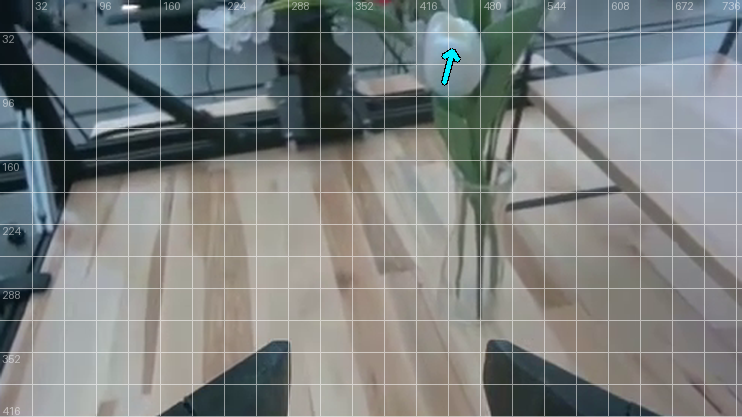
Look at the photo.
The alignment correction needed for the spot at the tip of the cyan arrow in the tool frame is 0.05 m to the right and 0.07 m up.
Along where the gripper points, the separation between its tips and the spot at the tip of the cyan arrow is 0.18 m.
